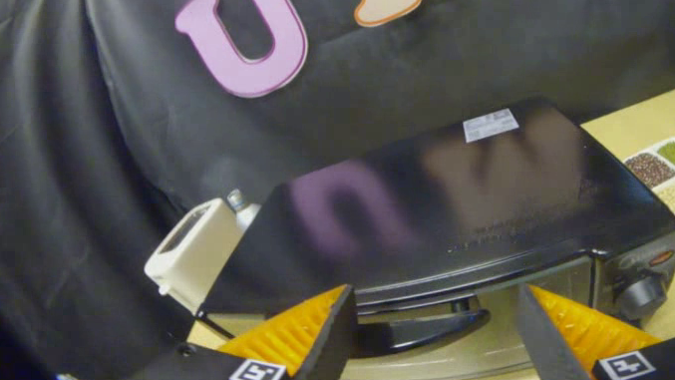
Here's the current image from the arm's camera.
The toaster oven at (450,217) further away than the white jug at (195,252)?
No.

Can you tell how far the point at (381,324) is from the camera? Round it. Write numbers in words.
Seventeen centimetres.

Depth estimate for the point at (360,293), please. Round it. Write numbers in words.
Seventeen centimetres.

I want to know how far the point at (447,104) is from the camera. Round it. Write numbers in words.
Fifty-six centimetres.

